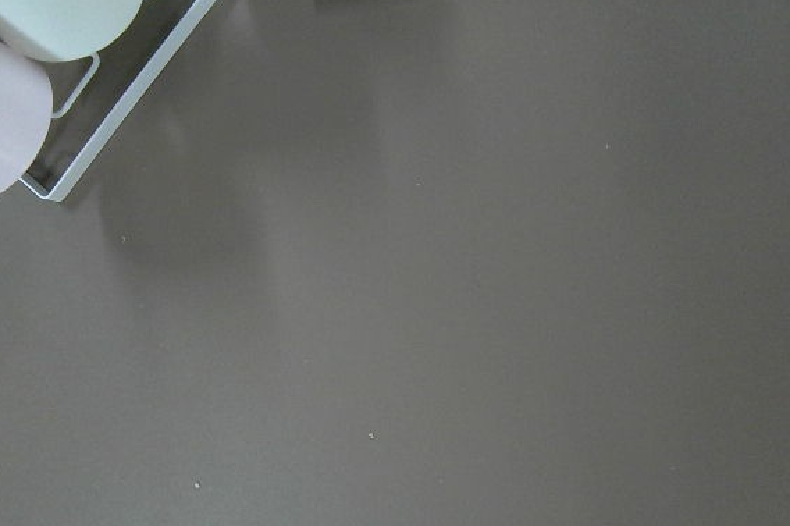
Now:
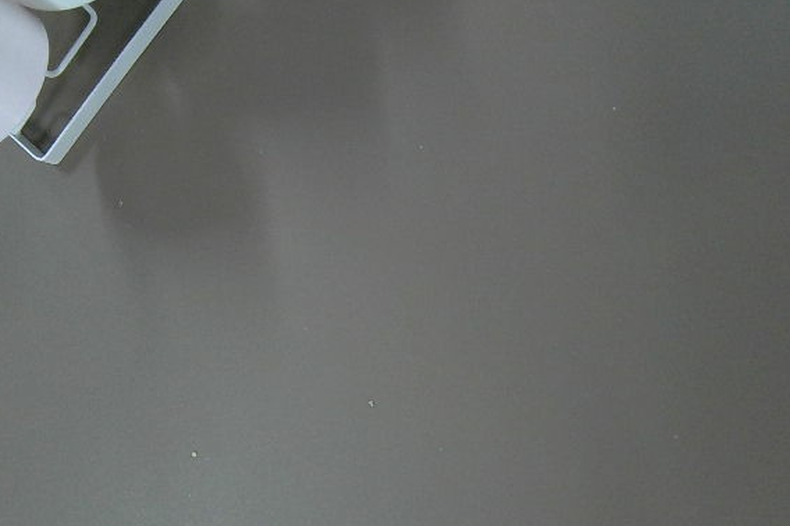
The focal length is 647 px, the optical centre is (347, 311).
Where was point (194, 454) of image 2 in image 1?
[196, 484]
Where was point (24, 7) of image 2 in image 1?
[29, 59]
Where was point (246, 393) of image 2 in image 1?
[247, 424]
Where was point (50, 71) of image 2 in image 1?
[55, 113]
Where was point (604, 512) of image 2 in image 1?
out of view
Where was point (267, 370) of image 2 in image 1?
[267, 402]
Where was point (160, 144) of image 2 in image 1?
[162, 181]
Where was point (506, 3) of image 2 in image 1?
[498, 44]
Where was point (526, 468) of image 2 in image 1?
[522, 498]
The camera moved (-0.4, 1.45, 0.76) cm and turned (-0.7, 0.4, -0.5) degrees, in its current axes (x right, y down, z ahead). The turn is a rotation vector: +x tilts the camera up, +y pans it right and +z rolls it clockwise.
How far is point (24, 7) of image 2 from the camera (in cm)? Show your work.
Match in image 1: (29, 59)
Lens distortion: small
Corrected for the turn = (29, 59) rotated by (0.7, -0.4, 0.5) degrees = (24, 46)
Shift in y = 46 - 7 = 39 px
Pixels from centre = 46 - 311 = -265 px
Depth = (focal length · move down - pixels from centre · move ahead) / shift = (647 · 1.45 - (-265) · 0.76) / 39 = (938.15 - (-201.4)) / 39 = 1139.55 / 39 = 29.2 cm
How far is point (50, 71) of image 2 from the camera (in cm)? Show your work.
Match in image 1: (55, 113)
Lens distortion: small
Corrected for the turn = (55, 113) rotated by (0.7, -0.4, 0.5) degrees = (50, 101)
Shift in y = 101 - 71 = 30 px
Pixels from centre = 101 - 311 = -210 px
Depth = (focal length · move down - pixels from centre · move ahead) / shift = (647 · 1.45 - (-210) · 0.76) / 30 = (938.15 - (-159.6)) / 30 = 1097.75 / 30 = 36.6 cm
